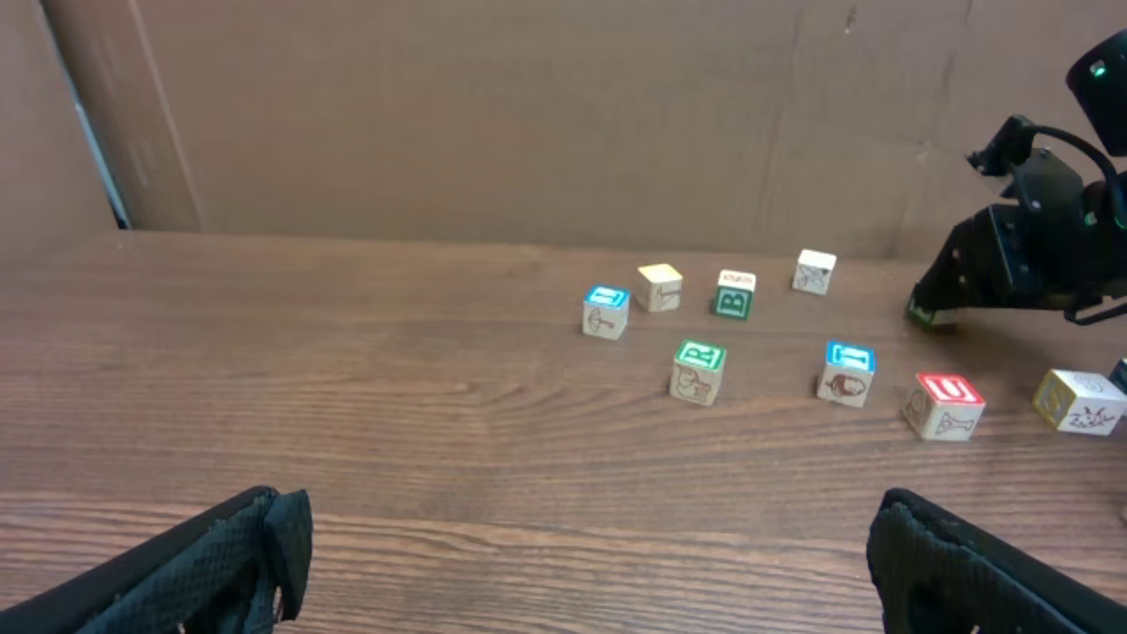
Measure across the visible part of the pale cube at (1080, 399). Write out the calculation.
True span ≈ 4.0 cm
Edge pixels: (1077, 432), (1083, 371)
Span in the image = √((1083 − 1077)² + (432 − 371)²) = 61 px
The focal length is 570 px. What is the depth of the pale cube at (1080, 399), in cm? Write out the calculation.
Depth = focal length × true span ÷ span in the image = 570 × 4.0 ÷ 61 = 37.4 cm
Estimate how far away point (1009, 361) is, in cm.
43.7
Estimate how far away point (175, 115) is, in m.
0.618
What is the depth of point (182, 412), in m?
0.372
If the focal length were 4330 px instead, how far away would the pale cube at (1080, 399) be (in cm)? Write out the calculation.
Depth = focal length × true span ÷ span in the image = 4330 × 4.0 ÷ 61 = 283.9 cm
